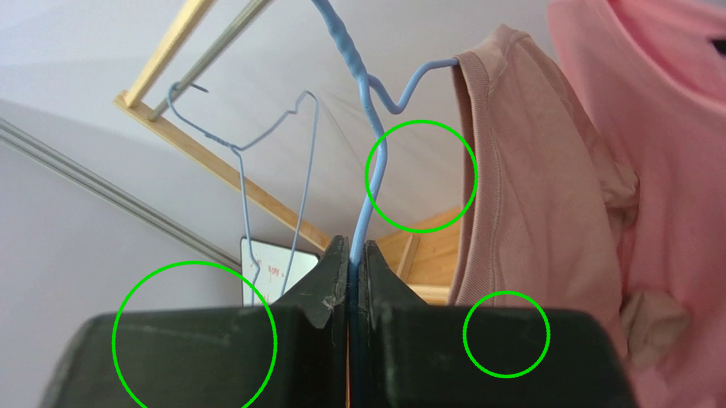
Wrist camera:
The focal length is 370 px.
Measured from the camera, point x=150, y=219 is 38.1 in away.
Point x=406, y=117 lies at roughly 25.9 in from the camera.
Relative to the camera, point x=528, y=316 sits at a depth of 1.3 in.
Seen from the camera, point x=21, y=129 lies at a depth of 31.7 in.
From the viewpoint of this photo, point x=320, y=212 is 35.2 in away.
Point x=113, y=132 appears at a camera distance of 30.7 in.
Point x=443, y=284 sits 28.1 in from the camera.
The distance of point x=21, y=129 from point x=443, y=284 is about 38.4 in.
